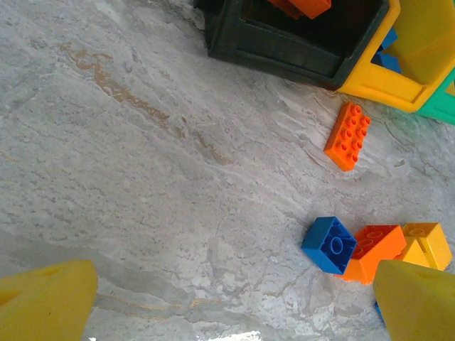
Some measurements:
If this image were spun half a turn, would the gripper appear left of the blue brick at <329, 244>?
No

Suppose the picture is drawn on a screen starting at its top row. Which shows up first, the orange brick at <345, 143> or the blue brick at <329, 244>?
The orange brick

